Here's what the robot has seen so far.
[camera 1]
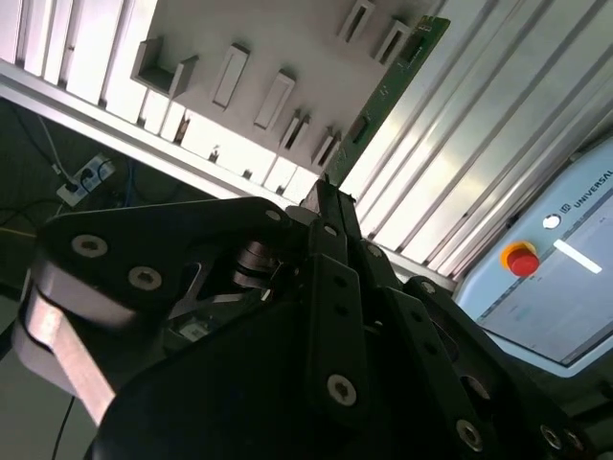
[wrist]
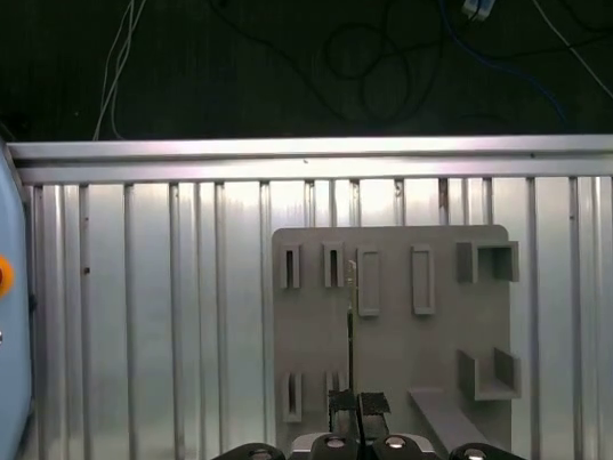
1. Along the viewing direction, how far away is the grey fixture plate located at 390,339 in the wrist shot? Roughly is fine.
The grey fixture plate located at 390,339 in the wrist shot appears at a camera distance of 15 in.
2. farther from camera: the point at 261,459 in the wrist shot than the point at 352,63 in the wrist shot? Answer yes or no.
No
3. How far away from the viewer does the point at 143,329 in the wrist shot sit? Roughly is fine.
Along the camera's viewing axis, the point at 143,329 in the wrist shot is 16 in out.
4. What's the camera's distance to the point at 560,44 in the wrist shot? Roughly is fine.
The distance between the lens and the point at 560,44 in the wrist shot is 48 in.
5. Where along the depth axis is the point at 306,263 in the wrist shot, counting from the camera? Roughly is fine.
The distance between the lens and the point at 306,263 in the wrist shot is 15 in.
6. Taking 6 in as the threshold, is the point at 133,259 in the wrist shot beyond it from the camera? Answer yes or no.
Yes
